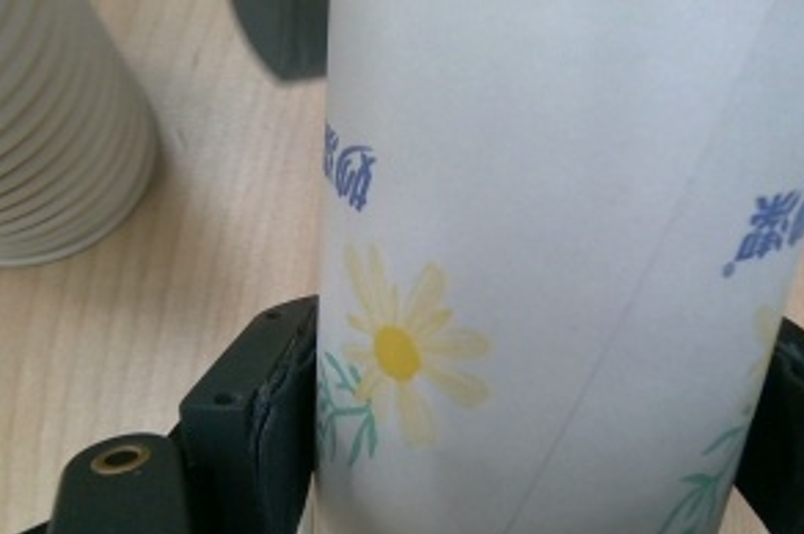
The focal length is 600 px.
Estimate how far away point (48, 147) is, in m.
0.129
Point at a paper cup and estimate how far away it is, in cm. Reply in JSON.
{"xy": [579, 144], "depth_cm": 5.3}
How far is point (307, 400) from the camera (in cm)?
8.7
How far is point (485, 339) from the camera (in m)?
0.061
